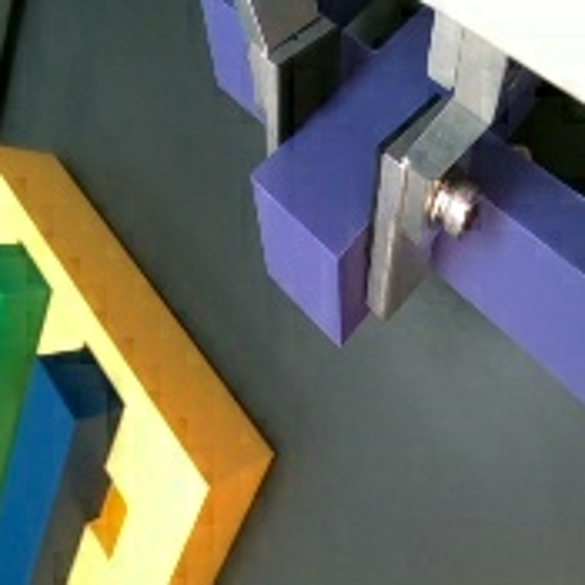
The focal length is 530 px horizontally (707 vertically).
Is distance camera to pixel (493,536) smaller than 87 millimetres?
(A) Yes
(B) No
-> B
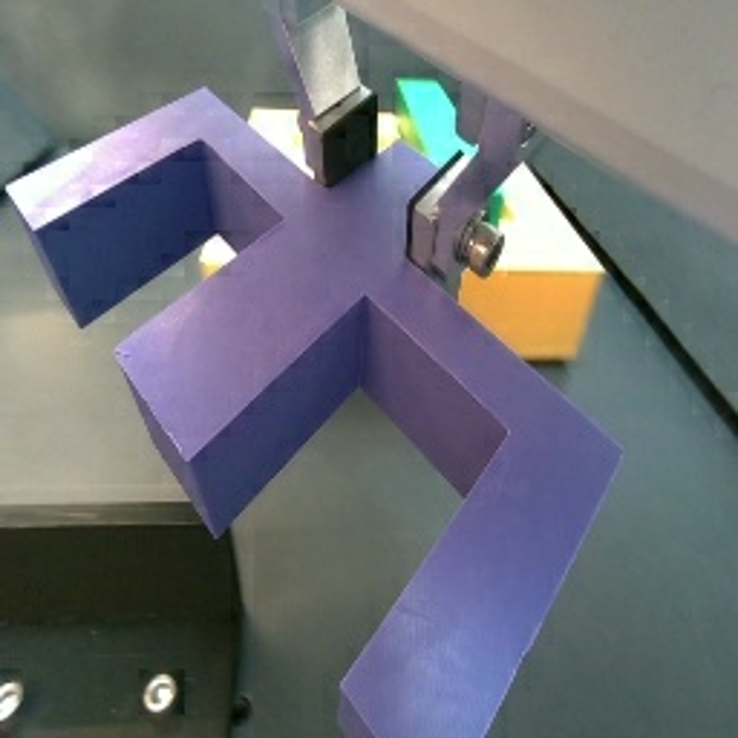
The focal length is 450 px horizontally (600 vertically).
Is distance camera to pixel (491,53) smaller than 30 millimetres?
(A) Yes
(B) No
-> B
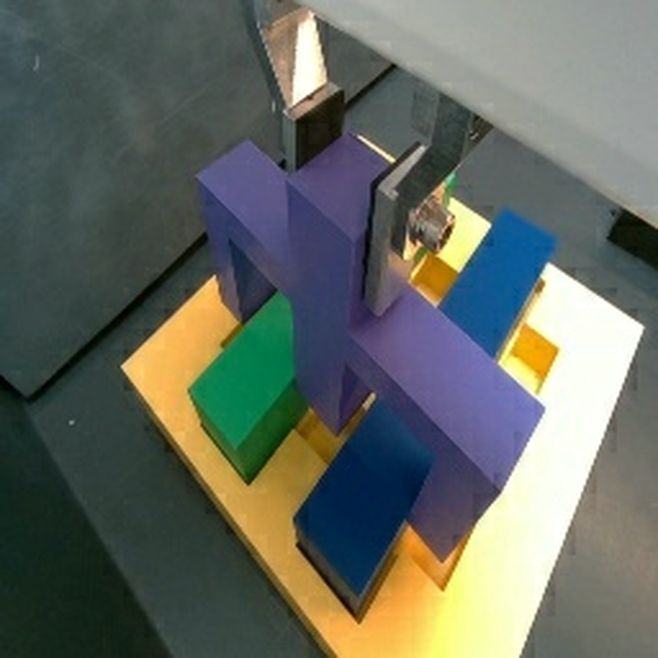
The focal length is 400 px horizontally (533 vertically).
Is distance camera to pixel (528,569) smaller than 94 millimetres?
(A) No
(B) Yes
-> A
